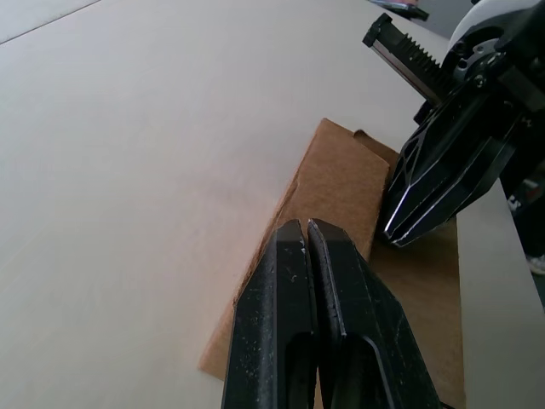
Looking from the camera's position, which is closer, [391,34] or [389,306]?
[389,306]

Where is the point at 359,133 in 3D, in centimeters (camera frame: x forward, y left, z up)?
(15.5, -4.0, 3.3)

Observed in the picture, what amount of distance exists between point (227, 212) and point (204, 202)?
13 mm

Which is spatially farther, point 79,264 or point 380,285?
point 79,264

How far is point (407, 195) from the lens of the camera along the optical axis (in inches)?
4.53

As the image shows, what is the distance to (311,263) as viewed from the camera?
76 mm

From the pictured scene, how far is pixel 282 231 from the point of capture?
0.08 m

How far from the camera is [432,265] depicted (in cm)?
12.4

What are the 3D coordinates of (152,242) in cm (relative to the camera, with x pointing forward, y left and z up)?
(14.8, 5.4, -1.7)

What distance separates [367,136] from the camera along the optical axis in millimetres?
157

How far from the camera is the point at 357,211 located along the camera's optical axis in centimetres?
11.6

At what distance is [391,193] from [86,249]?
12.4 cm

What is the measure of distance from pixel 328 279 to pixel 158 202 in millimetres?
119

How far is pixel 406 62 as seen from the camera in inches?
5.50

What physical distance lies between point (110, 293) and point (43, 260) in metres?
0.03

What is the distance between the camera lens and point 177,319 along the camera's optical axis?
128 millimetres

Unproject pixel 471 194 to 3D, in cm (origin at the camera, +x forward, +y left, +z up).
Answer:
(11.4, -6.8, 0.3)

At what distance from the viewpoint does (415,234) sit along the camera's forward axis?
112 millimetres

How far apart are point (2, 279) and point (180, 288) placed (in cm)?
6.3

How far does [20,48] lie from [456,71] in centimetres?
24.4
